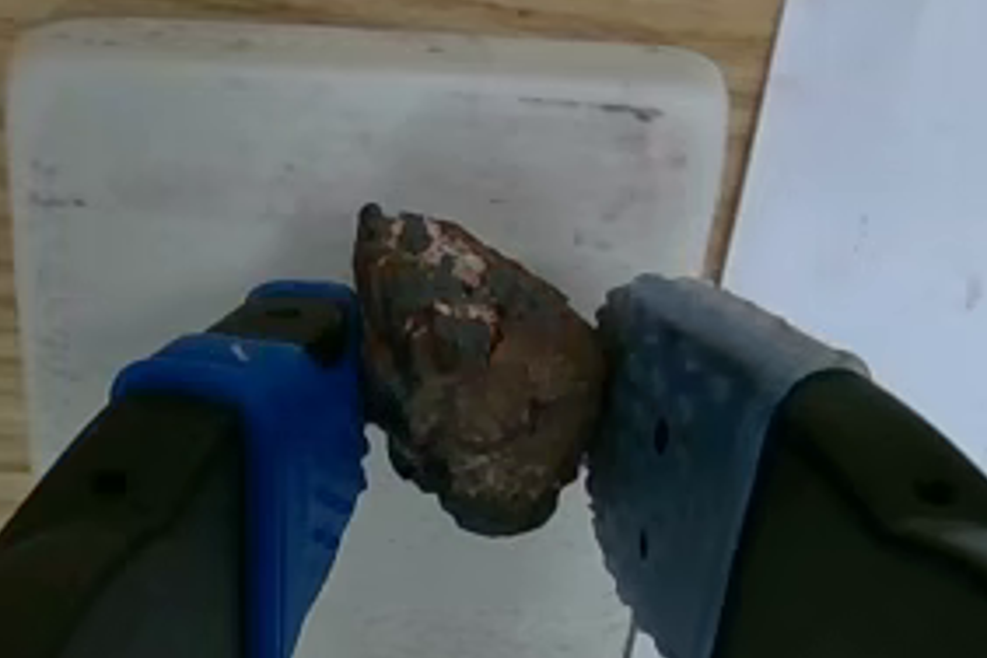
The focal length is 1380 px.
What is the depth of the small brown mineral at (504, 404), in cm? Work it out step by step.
Physical size ≈ 2.5 cm
Opposite edges: (361, 309), (583, 457)
Size in the image = sqrt((583 - 361)^2 + (457 - 309)^2) = 267 px
Distance from the camera = focal length * physical size / size in the image = 1380 * 2.5 / 267 = 12.9 cm
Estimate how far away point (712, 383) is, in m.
0.114
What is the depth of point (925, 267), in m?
0.139
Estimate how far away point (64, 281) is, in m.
0.121
